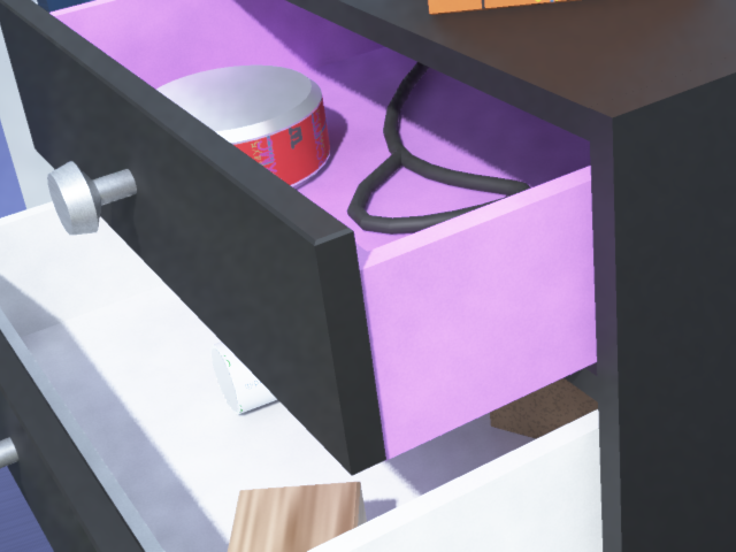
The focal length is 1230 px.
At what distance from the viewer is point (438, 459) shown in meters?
0.506

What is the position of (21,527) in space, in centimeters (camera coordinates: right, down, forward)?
(-22.6, 16.4, 80.5)

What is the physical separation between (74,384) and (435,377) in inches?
10.88

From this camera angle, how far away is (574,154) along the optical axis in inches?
20.80

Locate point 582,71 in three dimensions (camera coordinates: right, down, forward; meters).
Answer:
(0.065, -0.062, 0.369)

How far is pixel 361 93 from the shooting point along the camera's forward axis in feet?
2.031

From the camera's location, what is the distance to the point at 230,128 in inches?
19.96

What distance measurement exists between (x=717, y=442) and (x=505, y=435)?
11.5 centimetres

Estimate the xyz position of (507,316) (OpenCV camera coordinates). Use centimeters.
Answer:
(4.2, 1.2, 37.0)

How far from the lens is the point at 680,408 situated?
40.1 centimetres

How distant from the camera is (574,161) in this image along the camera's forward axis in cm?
52.2

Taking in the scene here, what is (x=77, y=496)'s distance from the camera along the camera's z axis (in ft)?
1.280

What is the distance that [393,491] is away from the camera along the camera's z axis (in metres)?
0.492

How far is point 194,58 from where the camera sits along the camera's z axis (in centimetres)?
62.2

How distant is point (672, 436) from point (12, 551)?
54.1 cm
